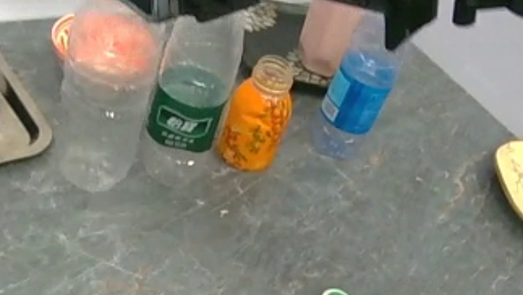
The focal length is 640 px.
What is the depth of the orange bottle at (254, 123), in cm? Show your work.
Actual size ~ 12.1 cm
Edges: (239, 169), (278, 57)
Size in pixels = sqrt((278 - 239)**2 + (169 - 57)**2) = 119 px
Distance = focal length * actual size / size in pixels = 640 * 12.1 / 119 = 65.1 cm
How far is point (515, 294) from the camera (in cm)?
66.9
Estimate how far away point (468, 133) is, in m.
0.859
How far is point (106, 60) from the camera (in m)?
0.506
